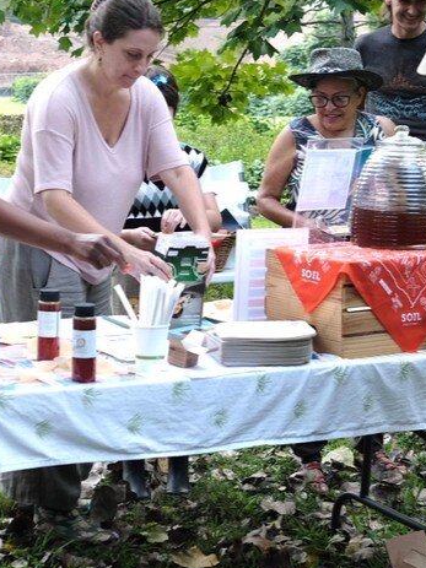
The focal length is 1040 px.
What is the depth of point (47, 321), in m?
2.75
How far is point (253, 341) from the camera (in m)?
2.75
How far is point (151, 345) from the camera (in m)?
2.72
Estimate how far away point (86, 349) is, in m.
2.53
